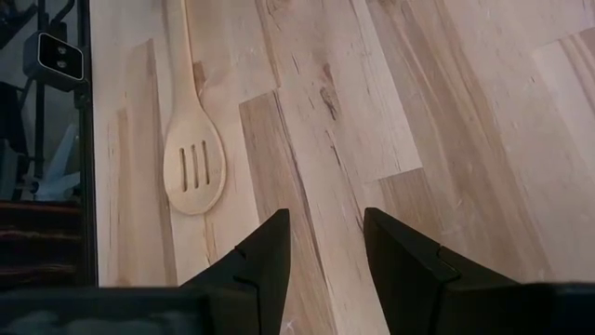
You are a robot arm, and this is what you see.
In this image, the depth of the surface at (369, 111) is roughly 9.2 inches.
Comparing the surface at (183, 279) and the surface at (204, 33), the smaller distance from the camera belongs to the surface at (183, 279).
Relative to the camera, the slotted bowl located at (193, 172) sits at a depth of 11.0 inches.
